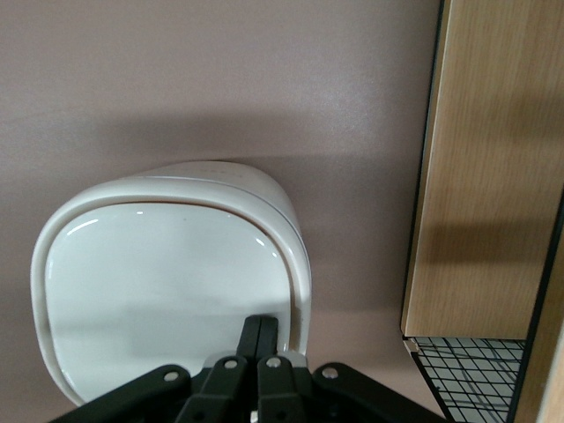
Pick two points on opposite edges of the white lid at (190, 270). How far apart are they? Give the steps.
True size: about 12.9 cm
Opposite edges: (33, 306), (302, 245)
Apparent size = sqrt((302 - 33)^2 + (306 - 245)^2) = 276 px
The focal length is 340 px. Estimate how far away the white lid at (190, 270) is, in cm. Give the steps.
Depth = focal length * true size / apparent size = 340 * 12.9 / 276 = 15.9 cm
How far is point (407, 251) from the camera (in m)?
0.297
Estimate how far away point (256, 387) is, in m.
0.118
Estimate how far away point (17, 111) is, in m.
0.268
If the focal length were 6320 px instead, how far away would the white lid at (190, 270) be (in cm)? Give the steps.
Depth = focal length * true size / apparent size = 6320 * 12.9 / 276 = 295.4 cm
